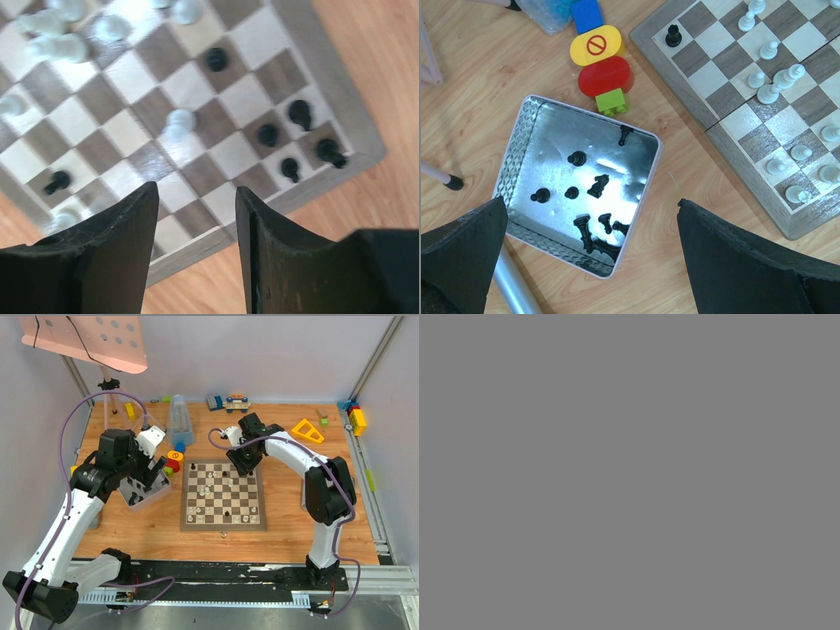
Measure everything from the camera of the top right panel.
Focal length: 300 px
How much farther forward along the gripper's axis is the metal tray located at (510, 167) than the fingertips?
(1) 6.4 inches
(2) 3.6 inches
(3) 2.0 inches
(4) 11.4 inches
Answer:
1
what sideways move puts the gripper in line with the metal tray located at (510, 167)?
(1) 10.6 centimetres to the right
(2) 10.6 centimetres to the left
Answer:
2
